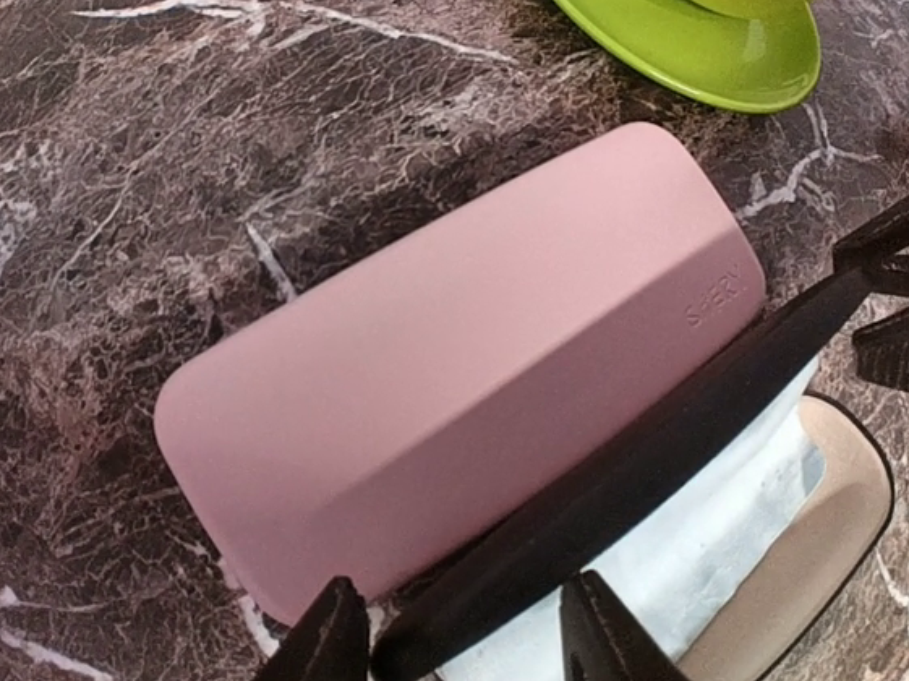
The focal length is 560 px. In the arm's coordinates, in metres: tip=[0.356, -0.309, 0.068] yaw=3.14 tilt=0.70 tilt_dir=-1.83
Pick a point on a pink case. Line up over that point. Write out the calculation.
Pink case: pixel (371, 424)
Where the gripper would land: (466, 598)
Gap right in the picture ≈ -0.016 m
Gap up in the picture ≈ 0.034 m
Picture right, in the arm's axes = (cos(yaw), sin(yaw)) = (cos(3.14), sin(3.14)) = (-1.000, 0.002)
Picture up, in the arm's axes = (-sin(yaw), cos(yaw)) = (-0.002, -1.000)
Move = gap right · picture right + gap up · picture up = -0.016 · (-1.000, 0.002) + 0.034 · (-0.002, -1.000) = (0.016, -0.034) m
Target = tip + move = (0.356, -0.309) + (0.016, -0.034) = (0.372, -0.343) m
Length of the move = √(0.016² + (-0.034)²) = 0.038 m
Lined up before the move (within 0.02 m)? 0.038 ≥ 0.02, so no
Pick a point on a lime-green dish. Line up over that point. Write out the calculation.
Lime-green dish: pixel (738, 65)
Where the gripper would land: (466, 598)
Gap right in the picture ≈ 0.131 m
Gap up in the picture ≈ 0.174 m
Picture right, in the arm's axes = (cos(yaw), sin(yaw)) = (cos(3.14), sin(3.14)) = (-1.000, 0.002)
Picture up, in the arm's axes = (-sin(yaw), cos(yaw)) = (-0.002, -1.000)
Move = gap right · picture right + gap up · picture up = 0.131 · (-1.000, 0.002) + 0.174 · (-0.002, -1.000) = (-0.131, -0.174) m
Target = tip + move = (0.356, -0.309) + (-0.131, -0.174) = (0.225, -0.483) m
Length of the move = √((-0.131)² + (-0.174)²) = 0.218 m
Lined up before the move (within 0.02 m)? 0.218 ≥ 0.02, so no
